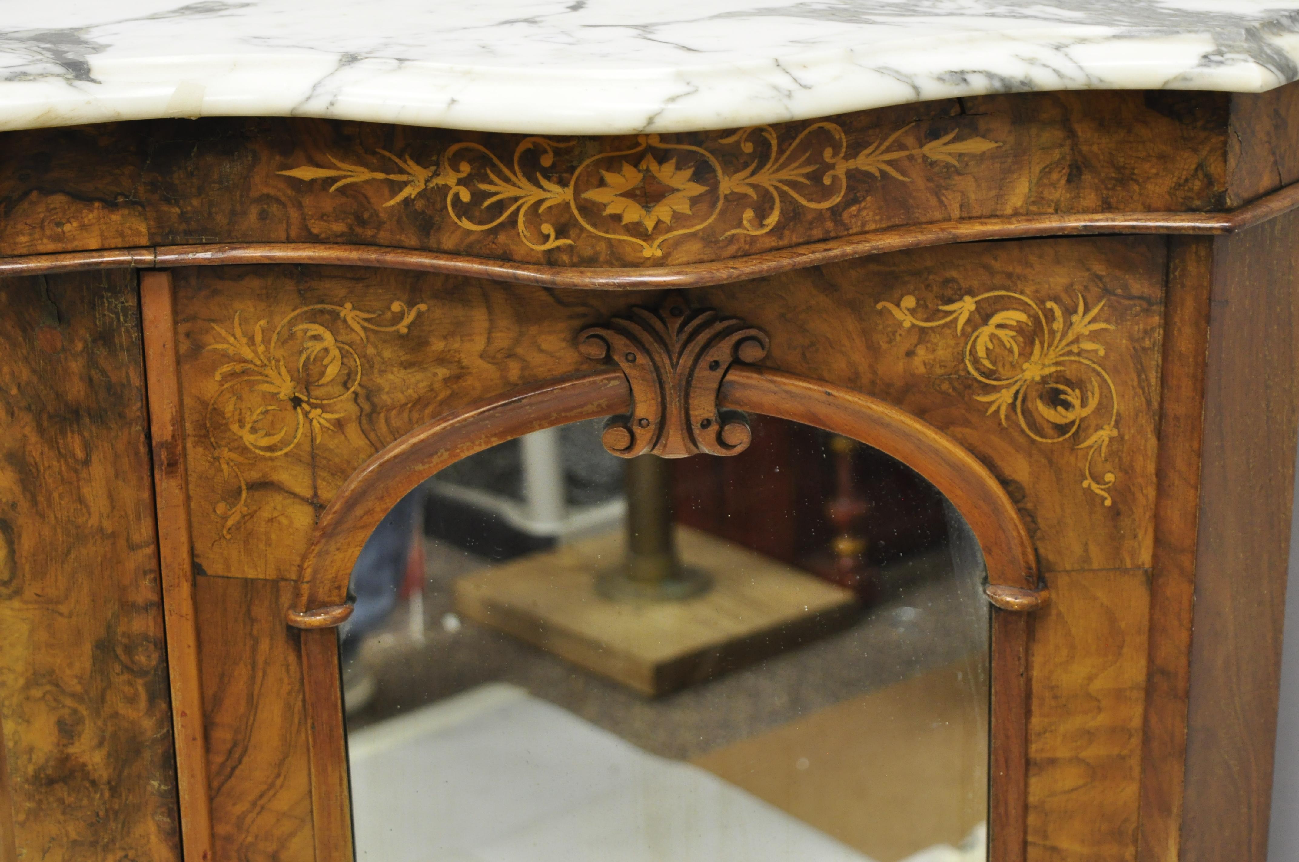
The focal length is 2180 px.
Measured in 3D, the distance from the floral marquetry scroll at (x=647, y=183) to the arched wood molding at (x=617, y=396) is 0.16 m.
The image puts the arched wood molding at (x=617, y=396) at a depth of 1.23 m.
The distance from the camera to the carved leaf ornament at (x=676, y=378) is 1.22 m.
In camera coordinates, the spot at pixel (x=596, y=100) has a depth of 1.06 m.
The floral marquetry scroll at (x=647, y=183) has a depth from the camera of 1.12 m.
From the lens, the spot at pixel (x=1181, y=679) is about 1.28 m away.
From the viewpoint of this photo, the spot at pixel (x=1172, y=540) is 1.25 m away.
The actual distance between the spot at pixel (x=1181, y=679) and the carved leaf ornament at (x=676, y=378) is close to 0.35 m.
